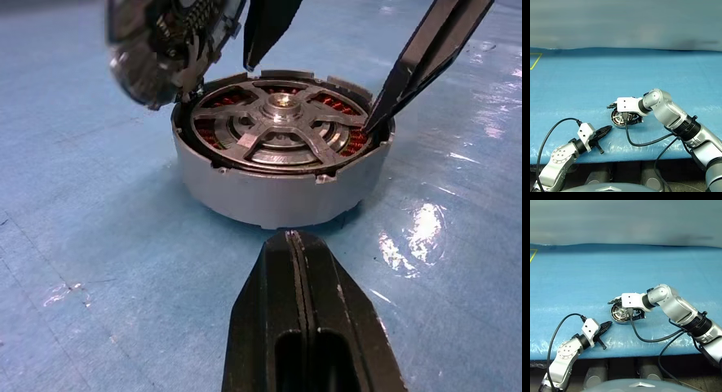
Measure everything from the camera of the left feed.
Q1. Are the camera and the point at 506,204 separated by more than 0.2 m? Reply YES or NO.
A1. NO

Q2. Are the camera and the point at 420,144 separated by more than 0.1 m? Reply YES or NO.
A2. YES

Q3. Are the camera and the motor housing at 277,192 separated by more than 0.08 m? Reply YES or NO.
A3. YES

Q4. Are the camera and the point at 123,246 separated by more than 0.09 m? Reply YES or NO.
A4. YES

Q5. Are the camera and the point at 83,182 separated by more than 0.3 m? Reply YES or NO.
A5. NO

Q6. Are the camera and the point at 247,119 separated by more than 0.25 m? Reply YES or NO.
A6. NO

